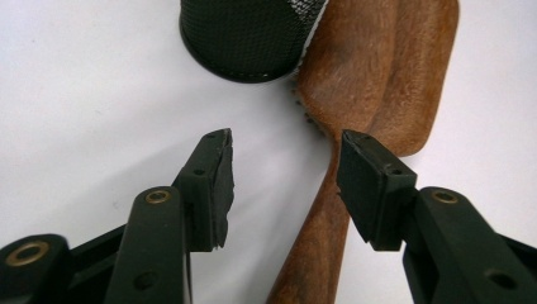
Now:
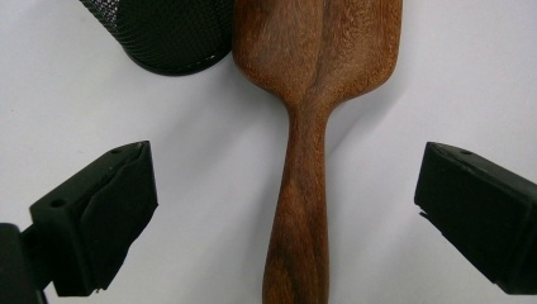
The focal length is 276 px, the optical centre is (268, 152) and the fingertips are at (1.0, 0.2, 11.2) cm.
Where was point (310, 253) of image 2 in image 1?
[325, 288]
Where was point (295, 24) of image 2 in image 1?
[364, 79]
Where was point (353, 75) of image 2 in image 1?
[398, 138]
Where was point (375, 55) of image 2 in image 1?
[417, 128]
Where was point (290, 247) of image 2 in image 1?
[307, 277]
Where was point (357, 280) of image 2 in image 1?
out of view
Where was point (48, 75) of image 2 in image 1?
[90, 23]
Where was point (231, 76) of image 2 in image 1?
[275, 98]
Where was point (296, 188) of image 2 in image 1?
[326, 221]
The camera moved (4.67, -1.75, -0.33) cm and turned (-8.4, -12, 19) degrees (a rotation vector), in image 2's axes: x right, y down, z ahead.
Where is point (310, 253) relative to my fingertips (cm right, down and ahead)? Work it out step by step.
Match in image 1: (325, 288)
Lens distortion: small
With the camera's turn undone = (325, 288) rotated by (8.4, 12, -19) degrees = (420, 215)
Parallax in x = 420 − 310 = 110 px
Pixels from centre = 420 − 268 = 152 px
Depth = (focal length × move right − pixels from centre × move ahead) / parallax = (276 × 4.67 − 152 × (-0.33)) / 110 = (1288.92 − (-50.16)) / 110 = 1339.08 / 110 = 12.2 cm
Right of the camera = (x − centre x) × depth / focal length = (310 − 268) × 12.2 / 276 = 1.9 cm
Down from the camera = (y − centre y) × depth / focal length = (253 − 152) × 12.2 / 276 = 4.5 cm
Offset = (right, down, depth) − fingertips = (1.9, 4.5, 12.2) − (1.0, 0.2, 11.2) = (0.9, 4.3, 1.0) cm
Between the fingers? no
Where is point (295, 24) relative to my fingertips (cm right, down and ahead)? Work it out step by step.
Match in image 1: (364, 79)
Lens distortion: small
With the camera's turn undone = (364, 79) rotated by (8.4, 12, -19) degrees = (400, -18)
Parallax in x = 400 − 295 = 105 px
Pixels from centre = 400 − 268 = 132 px
Depth = (focal length × move right − pixels from centre × move ahead) / parallax = (276 × 4.67 − 132 × (-0.33)) / 105 = (1288.92 − (-43.56)) / 105 = 1332.48 / 105 = 12.7 cm
Right of the camera = (x − centre x) × depth / focal length = (295 − 268) × 12.7 / 276 = 1.2 cm
Down from the camera = (y − centre y) × depth / focal length = (24 − 152) × 12.7 / 276 = -5.9 cm
Offset = (right, down, depth) − fingertips = (1.2, -5.9, 12.7) − (1.0, 0.2, 11.2) = (0.2, -6.1, 1.5) cm
Between the fingers? no
